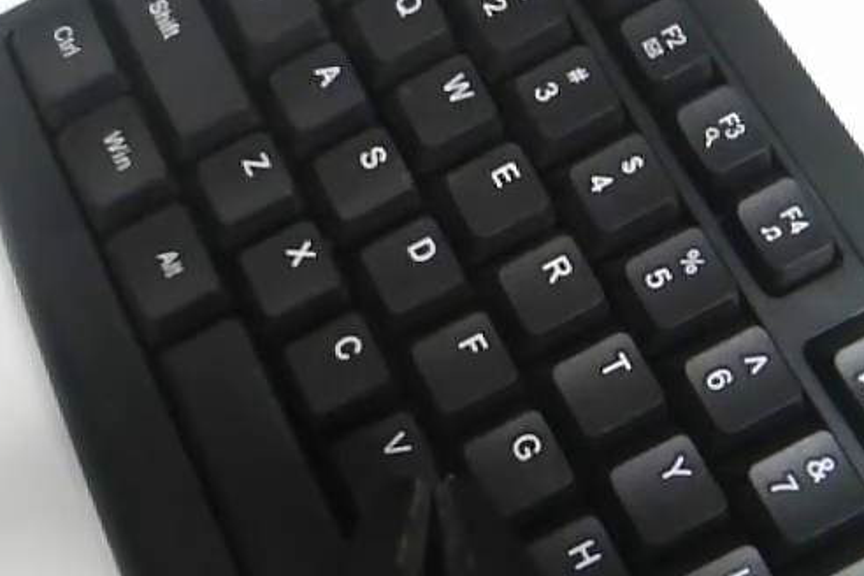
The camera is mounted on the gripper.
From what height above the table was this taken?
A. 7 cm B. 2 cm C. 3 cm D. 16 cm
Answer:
D.
